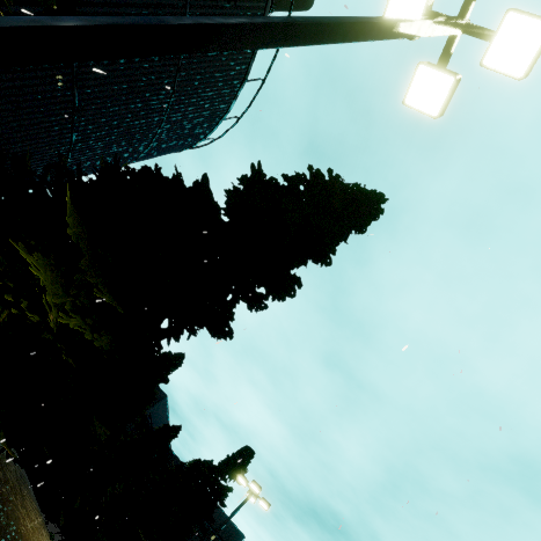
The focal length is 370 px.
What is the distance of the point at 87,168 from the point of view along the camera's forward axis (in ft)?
45.0

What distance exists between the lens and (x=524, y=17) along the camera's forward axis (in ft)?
17.1

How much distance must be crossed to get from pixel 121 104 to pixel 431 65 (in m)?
8.59

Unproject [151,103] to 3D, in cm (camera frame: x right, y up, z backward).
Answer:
(-366, 504, -1193)

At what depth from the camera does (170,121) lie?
1334cm

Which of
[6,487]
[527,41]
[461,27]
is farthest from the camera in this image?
[6,487]

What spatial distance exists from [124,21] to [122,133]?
11099 millimetres

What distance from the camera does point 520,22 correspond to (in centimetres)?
527

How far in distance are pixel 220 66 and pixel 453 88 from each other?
8673 mm

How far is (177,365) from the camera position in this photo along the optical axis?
34.2m

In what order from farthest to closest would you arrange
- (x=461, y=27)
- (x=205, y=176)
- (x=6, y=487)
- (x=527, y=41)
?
(x=6, y=487) → (x=205, y=176) → (x=461, y=27) → (x=527, y=41)

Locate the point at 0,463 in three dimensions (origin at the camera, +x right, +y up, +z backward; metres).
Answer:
(-12.24, -8.85, -16.23)

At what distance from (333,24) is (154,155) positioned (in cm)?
1408

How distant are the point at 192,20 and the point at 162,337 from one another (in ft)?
32.0

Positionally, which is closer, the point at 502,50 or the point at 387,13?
the point at 502,50

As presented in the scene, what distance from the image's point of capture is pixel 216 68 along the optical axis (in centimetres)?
1255

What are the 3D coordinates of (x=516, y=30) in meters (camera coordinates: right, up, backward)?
(3.36, 3.23, -5.33)

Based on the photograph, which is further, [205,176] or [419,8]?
[205,176]

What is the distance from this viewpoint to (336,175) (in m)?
13.5

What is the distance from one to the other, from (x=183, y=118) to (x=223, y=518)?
52.0 meters

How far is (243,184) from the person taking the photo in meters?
12.4

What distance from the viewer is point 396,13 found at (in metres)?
6.27

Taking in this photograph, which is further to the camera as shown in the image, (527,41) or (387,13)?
(387,13)
